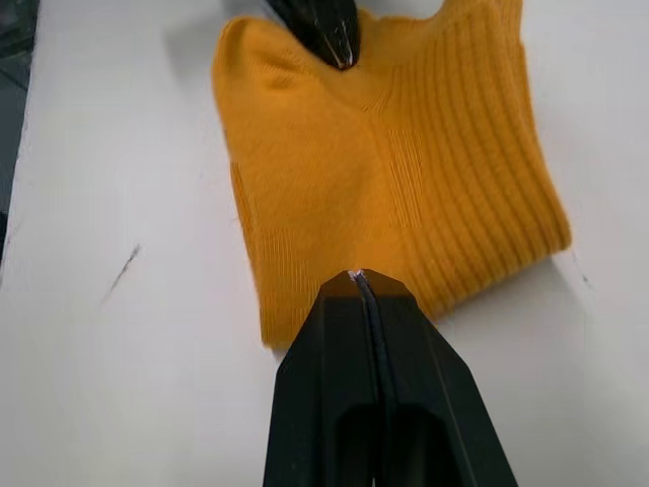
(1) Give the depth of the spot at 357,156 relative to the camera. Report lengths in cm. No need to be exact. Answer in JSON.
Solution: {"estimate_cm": 12}
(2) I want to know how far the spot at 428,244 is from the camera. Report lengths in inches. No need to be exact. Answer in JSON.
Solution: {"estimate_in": 4}
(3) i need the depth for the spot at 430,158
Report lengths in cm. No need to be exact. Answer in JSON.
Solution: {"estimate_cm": 11}
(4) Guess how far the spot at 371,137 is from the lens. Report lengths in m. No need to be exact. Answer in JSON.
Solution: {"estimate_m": 0.13}
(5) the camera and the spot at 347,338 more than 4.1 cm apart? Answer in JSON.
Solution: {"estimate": true}
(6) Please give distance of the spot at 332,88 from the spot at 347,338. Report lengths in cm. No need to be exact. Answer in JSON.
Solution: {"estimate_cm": 9}
